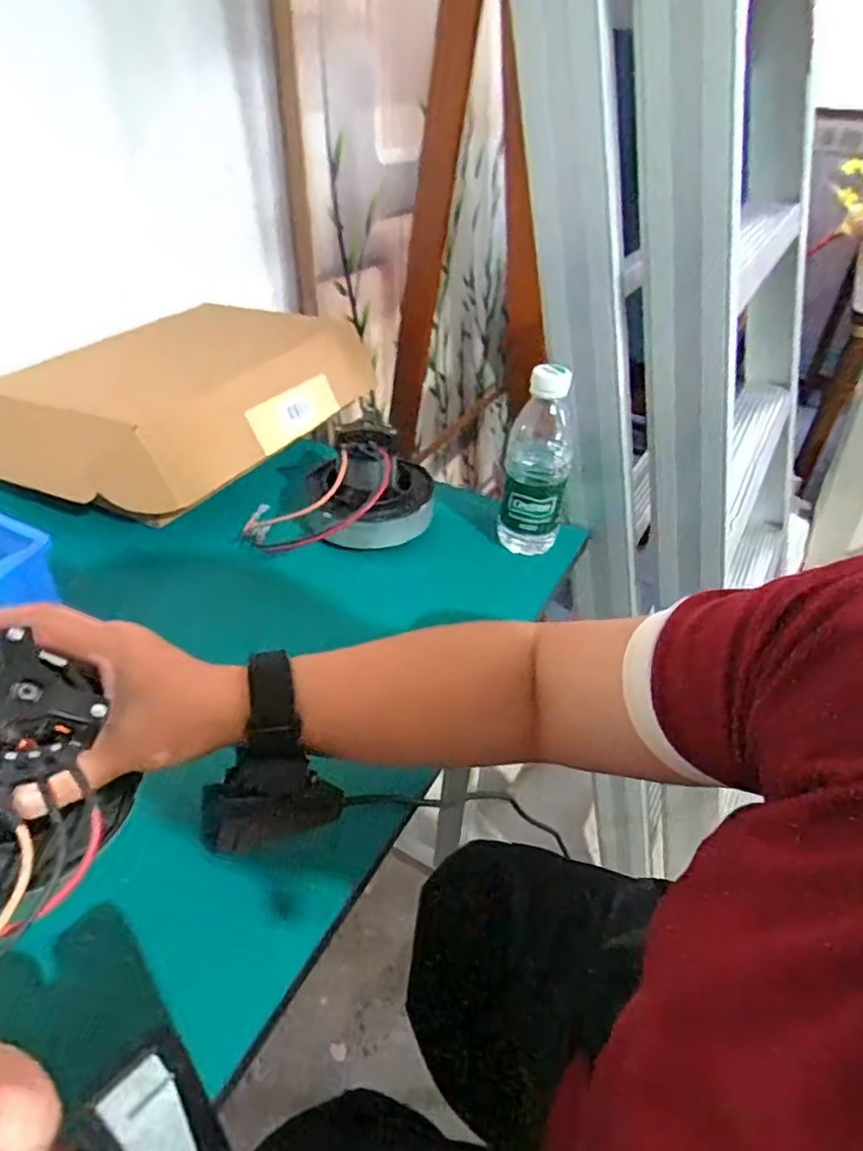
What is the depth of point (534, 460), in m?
0.57
